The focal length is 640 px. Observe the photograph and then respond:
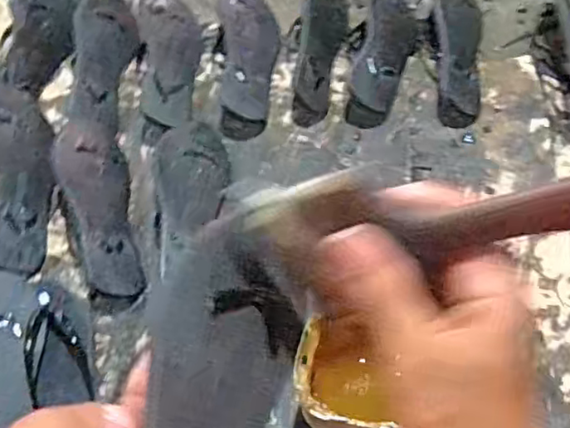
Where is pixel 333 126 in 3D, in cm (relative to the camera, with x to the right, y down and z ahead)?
(6.3, -11.3, 82.6)

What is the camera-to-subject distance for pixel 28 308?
69.8cm

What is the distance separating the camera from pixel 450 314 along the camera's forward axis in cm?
26.4

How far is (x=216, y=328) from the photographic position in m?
0.307

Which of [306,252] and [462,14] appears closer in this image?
[306,252]

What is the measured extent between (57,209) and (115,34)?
0.258m

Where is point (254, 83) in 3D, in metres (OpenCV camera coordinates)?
(-0.038, -0.168, 0.837)

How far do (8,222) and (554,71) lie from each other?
68.7 centimetres

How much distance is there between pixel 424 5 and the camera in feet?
2.891

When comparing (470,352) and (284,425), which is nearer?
(470,352)

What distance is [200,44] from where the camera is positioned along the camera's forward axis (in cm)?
89.4

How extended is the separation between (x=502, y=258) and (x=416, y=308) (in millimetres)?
471

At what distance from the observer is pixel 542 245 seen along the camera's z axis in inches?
27.27

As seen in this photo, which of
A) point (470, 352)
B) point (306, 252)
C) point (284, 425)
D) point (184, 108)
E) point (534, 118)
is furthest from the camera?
point (184, 108)

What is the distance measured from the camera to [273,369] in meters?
0.335

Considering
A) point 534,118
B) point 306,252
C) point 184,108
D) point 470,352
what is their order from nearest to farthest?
point 470,352
point 306,252
point 534,118
point 184,108

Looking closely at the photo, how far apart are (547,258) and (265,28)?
483 mm

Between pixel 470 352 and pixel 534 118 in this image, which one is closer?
pixel 470 352

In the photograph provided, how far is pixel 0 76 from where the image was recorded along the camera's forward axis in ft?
2.770

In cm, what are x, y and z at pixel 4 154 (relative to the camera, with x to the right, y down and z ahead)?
(-32.3, -6.8, 77.5)

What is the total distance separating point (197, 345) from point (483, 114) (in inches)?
23.76

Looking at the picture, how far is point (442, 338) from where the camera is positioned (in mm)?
264

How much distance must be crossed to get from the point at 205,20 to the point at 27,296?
44.5cm
